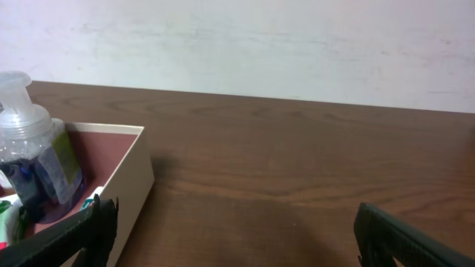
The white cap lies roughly 258 millimeters from the fingertips.
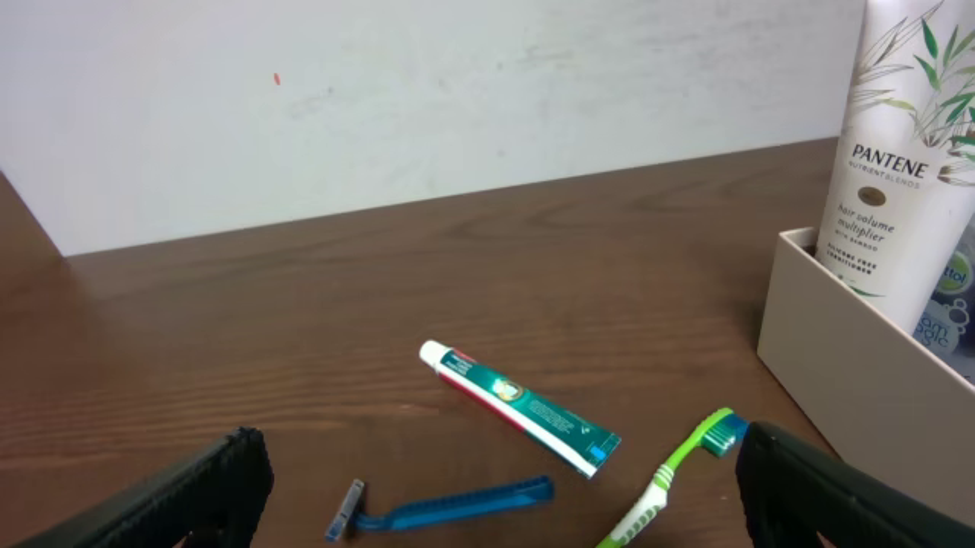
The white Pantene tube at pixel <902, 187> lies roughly 221 millimeters from the fingertips.
